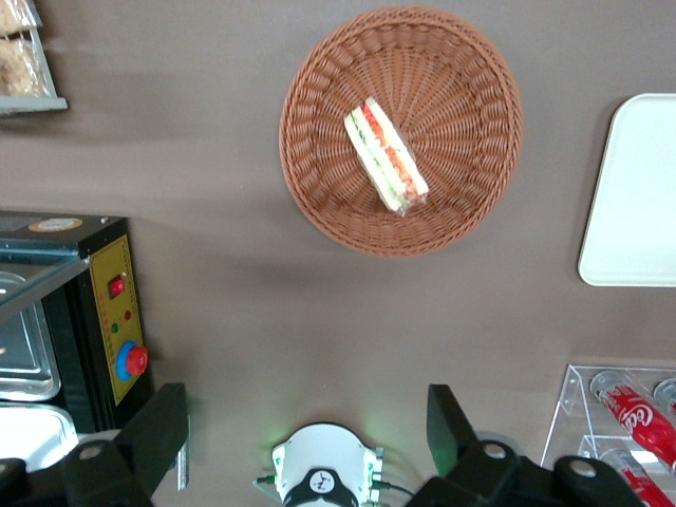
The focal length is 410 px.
* **pixel of the sandwich:** x=386, y=155
* **the yellow panel camera distance:** 56.4 centimeters
* **farther from lens, pixel x=587, y=117 or pixel x=228, y=283:** Pixel x=228, y=283
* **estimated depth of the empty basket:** No empty basket in view
